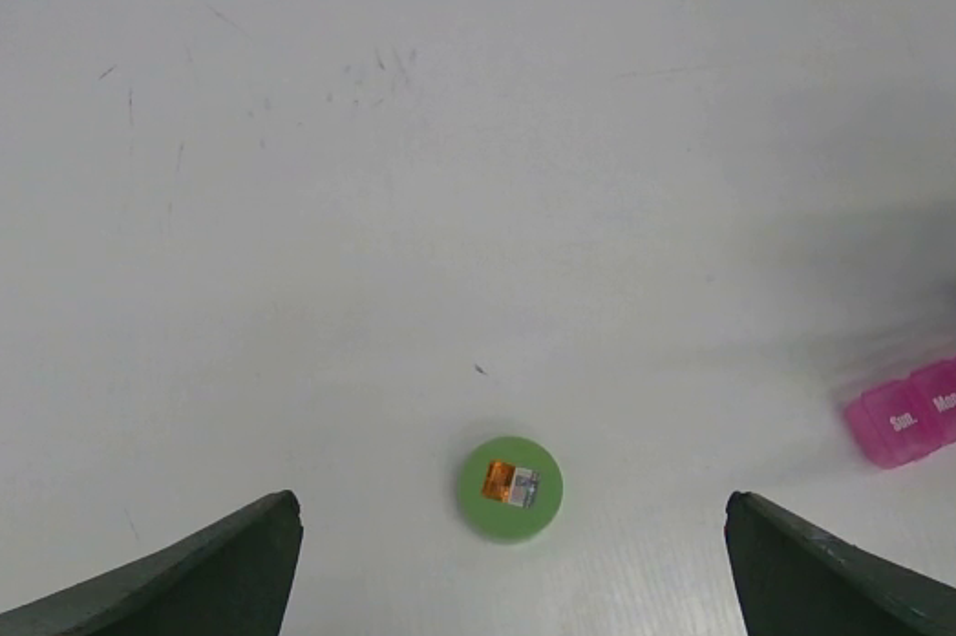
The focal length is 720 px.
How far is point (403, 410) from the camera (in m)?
0.361
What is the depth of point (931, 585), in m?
0.095
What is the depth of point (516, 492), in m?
0.331
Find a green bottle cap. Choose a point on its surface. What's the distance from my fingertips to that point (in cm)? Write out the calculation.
Where the fingertips would meet: pixel (511, 508), depth: about 14.9 cm
Green bottle cap: pixel (509, 479), depth: about 33.3 cm
Forward = object depth - fingertip depth = 33.3 - 14.9 = 18.4 cm
Right of the fingertips: about -0.3 cm
Down from the fingertips: about 0.8 cm
Distance = sqrt(forward^2 + right^2 + down^2) = sqrt(18.4^2 + (-0.3)^2 + 0.8^2) = 18.4 cm
